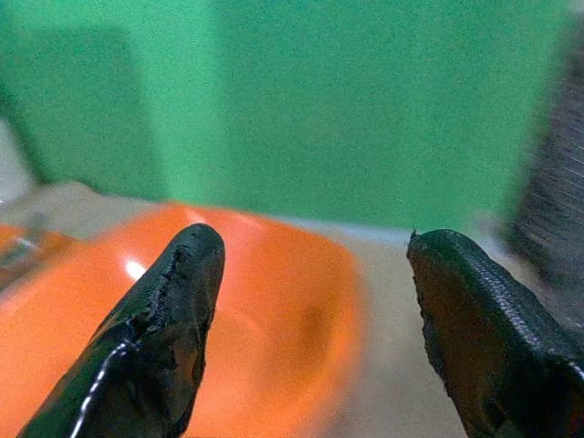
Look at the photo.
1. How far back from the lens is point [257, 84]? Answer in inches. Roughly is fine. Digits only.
13
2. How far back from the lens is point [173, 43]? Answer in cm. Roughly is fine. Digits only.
35
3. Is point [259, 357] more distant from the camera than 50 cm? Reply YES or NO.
NO
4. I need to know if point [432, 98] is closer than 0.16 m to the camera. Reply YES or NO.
NO
